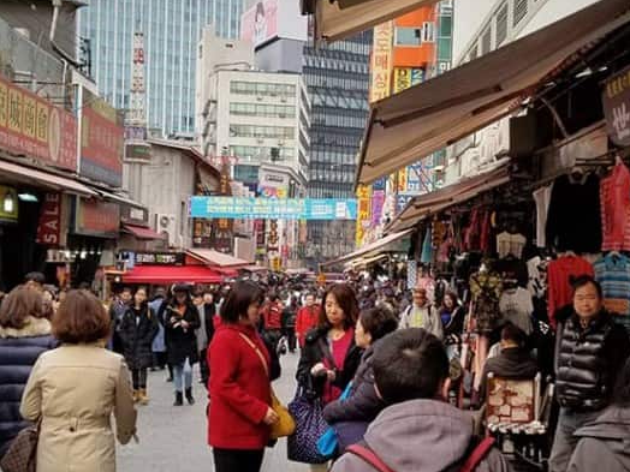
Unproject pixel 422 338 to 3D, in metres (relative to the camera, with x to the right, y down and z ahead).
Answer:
(0.36, 0.34, 2.71)

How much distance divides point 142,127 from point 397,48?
16.7 m

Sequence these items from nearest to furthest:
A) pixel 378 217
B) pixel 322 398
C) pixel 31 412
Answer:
pixel 31 412 → pixel 322 398 → pixel 378 217

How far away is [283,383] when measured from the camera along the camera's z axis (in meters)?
16.7

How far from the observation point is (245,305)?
559cm

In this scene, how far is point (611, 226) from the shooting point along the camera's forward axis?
5975 millimetres

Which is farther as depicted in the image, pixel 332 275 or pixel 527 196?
pixel 332 275

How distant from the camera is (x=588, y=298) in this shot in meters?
6.18

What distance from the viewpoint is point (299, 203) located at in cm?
3173

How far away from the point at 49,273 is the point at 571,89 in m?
15.4

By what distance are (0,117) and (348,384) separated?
1262cm

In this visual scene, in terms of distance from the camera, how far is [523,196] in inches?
387

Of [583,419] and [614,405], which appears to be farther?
[583,419]

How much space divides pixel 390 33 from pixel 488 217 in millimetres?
22684

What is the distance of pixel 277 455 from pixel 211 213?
2412 cm

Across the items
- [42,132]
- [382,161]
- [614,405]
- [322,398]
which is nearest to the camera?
[614,405]

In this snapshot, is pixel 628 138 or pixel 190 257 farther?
pixel 190 257

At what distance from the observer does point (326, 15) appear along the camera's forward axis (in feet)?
13.5

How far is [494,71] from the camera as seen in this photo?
666 cm

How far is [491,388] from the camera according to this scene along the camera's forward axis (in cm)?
807

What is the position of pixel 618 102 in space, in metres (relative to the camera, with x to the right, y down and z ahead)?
(2.31, -1.01, 6.13)

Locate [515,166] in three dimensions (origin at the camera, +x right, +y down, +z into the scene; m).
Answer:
(2.17, -0.75, 8.77)

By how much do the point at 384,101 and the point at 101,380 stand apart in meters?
3.12
